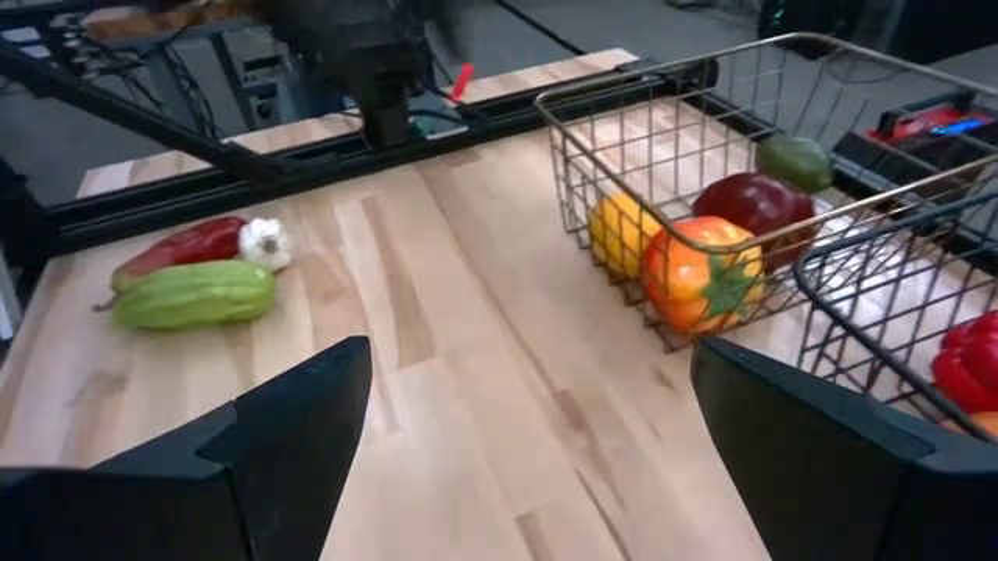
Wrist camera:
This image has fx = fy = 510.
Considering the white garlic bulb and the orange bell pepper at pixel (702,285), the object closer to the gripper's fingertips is the orange bell pepper.
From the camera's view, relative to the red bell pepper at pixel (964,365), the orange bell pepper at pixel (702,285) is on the left.
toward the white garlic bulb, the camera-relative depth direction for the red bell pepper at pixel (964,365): farther
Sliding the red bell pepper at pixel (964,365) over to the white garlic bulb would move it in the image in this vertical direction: up.
